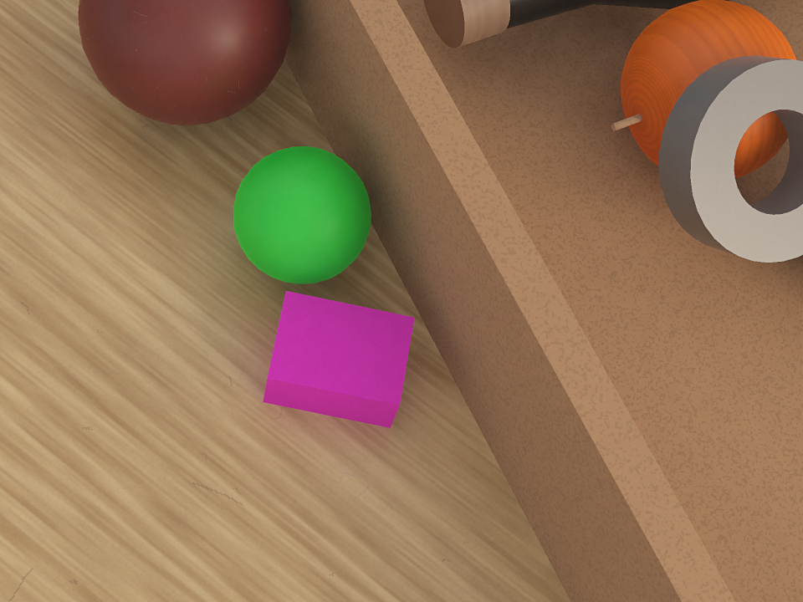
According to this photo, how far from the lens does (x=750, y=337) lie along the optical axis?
51.1 centimetres

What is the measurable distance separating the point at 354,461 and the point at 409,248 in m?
0.068

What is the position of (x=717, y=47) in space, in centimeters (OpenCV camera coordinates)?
(9.8, -7.9, 48.6)

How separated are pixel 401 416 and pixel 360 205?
0.067 m

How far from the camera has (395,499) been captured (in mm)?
473

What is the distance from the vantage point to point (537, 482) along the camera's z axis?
458 millimetres

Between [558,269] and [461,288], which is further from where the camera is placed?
[558,269]

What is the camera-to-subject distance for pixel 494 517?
0.476 meters

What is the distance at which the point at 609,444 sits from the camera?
409mm

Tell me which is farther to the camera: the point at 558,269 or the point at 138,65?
the point at 558,269

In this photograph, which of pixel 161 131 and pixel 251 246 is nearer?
pixel 251 246

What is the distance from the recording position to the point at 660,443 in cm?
49.1

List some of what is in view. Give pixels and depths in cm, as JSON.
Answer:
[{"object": "block", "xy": [339, 359], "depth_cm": 46.8}, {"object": "ball", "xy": [302, 215], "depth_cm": 46.4}]

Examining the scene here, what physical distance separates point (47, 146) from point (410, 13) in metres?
0.134

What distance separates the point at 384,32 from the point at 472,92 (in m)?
0.087

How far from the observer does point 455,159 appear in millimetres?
439

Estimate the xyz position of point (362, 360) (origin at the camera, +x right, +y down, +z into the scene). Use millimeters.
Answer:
(-12, 18, 469)

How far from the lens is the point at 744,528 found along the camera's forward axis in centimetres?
48.3
